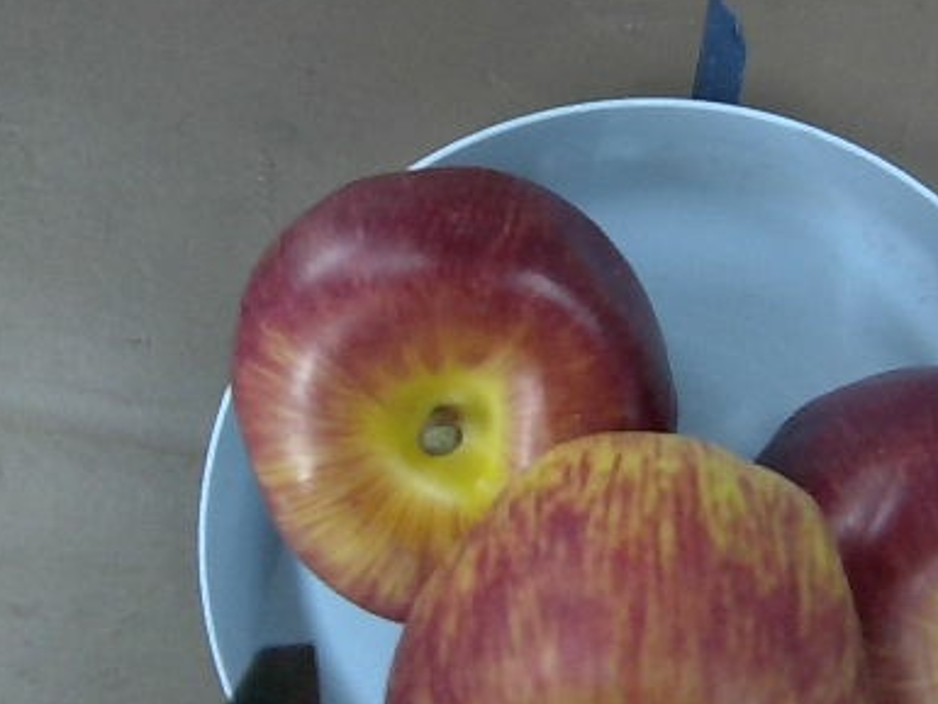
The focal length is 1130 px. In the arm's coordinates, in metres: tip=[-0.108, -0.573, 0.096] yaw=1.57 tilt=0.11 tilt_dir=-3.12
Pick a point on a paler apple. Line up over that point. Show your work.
Paler apple: at (632, 646)
Going straight down, the gripper lands at: (659, 669)
Offset right in the picture: about -0.005 m
Offset up in the picture: about 0.017 m
Picture right, in the arm's axes = (cos(yaw), sin(yaw)) = (cos(1.57), sin(1.57)) = (0.001, 1.000)
Picture up, in the arm's axes = (-sin(yaw), cos(yaw)) = (-1.000, 0.001)
Move = offset right * picture right + offset up * picture up = -0.005 * (0.001, 1.000) + 0.017 * (-1.000, 0.001) = (-0.017, -0.005) m
New position = tip + move = (-0.108, -0.573) + (-0.017, -0.005) = (-0.125, -0.578) m
Distance to move = sqrt((-0.017)^2 + (-0.005)^2) = 0.018 m
Already lined up (within 0.02 m)? 0.018 < 0.02, so yes
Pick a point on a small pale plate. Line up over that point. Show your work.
Small pale plate: at (814, 237)
Going straight down, the gripper lands at: (659, 669)
Offset right in the picture: about 0.038 m
Offset up in the picture: about 0.063 m
Picture right, in the arm's axes = (cos(yaw), sin(yaw)) = (cos(1.57), sin(1.57)) = (0.001, 1.000)
Picture up, in the arm's axes = (-sin(yaw), cos(yaw)) = (-1.000, 0.001)
Move = offset right * picture right + offset up * picture up = 0.038 * (0.001, 1.000) + 0.063 * (-1.000, 0.001) = (-0.063, 0.038) m
New position = tip + move = (-0.108, -0.573) + (-0.063, 0.038) = (-0.171, -0.535) m
Distance to move = sqrt((-0.063)^2 + 0.038^2) = 0.074 m
Already lined up (within 0.02 m)? 0.074 >= 0.02, so no
